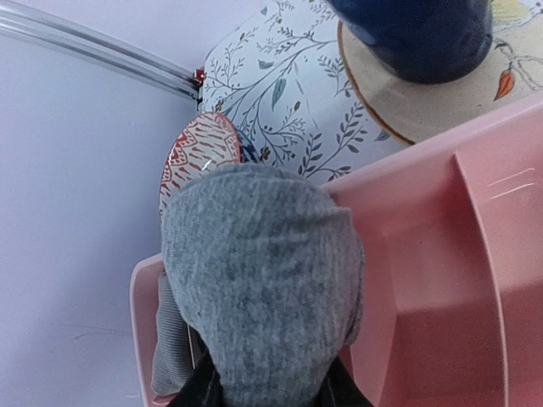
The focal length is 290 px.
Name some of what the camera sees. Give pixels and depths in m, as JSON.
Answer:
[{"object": "underwear", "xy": [263, 280], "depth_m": 0.066}, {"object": "pink tray", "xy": [441, 287], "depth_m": 0.136}]

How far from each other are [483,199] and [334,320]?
11.7 cm

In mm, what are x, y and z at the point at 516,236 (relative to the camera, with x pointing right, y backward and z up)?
(129, -112, -19)

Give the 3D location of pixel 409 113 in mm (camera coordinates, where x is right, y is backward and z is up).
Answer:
(83, -152, 51)

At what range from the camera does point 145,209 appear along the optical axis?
0.338 metres

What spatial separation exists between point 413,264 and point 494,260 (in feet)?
0.156

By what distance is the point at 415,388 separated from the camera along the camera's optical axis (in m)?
0.131

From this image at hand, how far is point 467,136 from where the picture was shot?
7.3 centimetres

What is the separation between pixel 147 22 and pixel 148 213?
0.812 ft

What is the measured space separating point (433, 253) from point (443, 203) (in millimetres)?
36

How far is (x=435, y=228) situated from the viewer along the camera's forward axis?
0.144 m

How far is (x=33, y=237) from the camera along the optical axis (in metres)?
0.230

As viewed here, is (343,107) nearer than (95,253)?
Yes

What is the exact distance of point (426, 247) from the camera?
0.146 meters

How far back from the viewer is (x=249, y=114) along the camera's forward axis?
0.909 feet

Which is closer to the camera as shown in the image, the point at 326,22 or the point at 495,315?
the point at 495,315

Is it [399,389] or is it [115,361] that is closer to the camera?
[399,389]

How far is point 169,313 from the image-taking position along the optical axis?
0.600 feet
